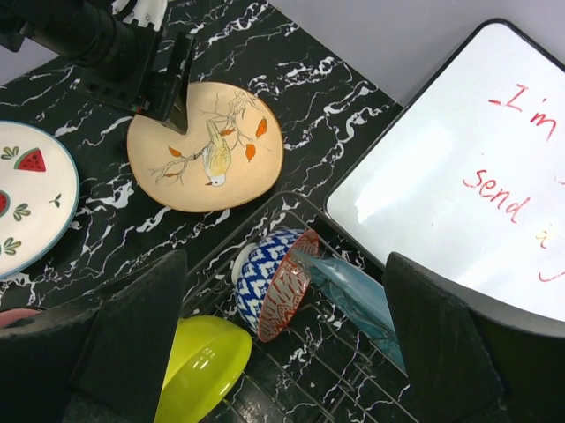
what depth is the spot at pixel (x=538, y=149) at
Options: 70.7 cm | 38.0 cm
38.0 cm
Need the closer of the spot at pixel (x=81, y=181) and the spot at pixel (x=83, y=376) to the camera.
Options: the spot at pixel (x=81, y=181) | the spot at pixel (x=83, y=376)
the spot at pixel (x=83, y=376)
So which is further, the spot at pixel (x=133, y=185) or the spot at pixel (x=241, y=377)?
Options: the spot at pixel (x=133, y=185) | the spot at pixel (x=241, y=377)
the spot at pixel (x=133, y=185)
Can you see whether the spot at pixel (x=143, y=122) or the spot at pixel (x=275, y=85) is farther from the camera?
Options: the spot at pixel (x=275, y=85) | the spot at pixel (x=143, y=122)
the spot at pixel (x=275, y=85)
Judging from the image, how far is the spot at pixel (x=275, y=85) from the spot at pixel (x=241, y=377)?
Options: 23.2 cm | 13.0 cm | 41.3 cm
41.3 cm
